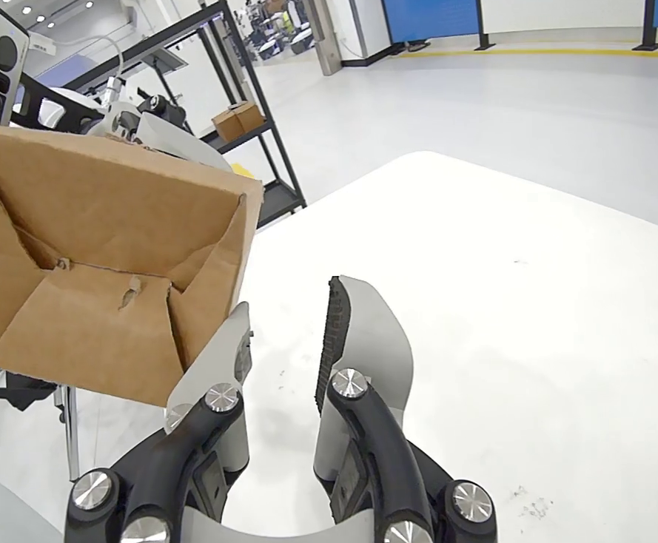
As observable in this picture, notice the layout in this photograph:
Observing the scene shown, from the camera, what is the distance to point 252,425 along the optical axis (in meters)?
0.364

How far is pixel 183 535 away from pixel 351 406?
4.2cm

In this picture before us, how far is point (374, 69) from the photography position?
13.131 ft

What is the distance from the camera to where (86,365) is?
139 mm

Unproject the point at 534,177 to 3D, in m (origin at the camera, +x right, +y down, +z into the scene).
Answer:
(0.872, -0.395, 1.632)

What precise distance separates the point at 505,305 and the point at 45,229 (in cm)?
39.2

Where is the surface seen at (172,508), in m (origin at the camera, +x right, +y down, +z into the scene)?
(-0.029, 0.043, 0.057)

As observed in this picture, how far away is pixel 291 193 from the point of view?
1.627m

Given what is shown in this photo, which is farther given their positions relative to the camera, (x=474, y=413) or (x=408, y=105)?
(x=408, y=105)

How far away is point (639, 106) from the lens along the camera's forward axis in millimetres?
1767

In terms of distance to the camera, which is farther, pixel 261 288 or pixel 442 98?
pixel 442 98

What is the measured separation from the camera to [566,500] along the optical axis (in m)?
0.239

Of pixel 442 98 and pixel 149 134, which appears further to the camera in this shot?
pixel 442 98

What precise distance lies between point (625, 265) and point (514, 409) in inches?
7.94

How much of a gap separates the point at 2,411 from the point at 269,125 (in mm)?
1976

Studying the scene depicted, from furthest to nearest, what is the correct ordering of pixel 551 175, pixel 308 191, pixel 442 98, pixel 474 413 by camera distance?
pixel 442 98 > pixel 308 191 > pixel 551 175 > pixel 474 413

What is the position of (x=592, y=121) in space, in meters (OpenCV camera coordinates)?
(1.241, -0.705, 1.797)

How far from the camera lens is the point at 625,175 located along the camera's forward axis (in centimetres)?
144.5

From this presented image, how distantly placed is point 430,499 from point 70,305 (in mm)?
155

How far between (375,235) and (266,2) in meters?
5.573

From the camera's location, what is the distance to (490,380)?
325mm

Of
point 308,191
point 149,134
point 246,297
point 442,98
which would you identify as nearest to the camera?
point 149,134

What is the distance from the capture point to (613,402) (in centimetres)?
27.9
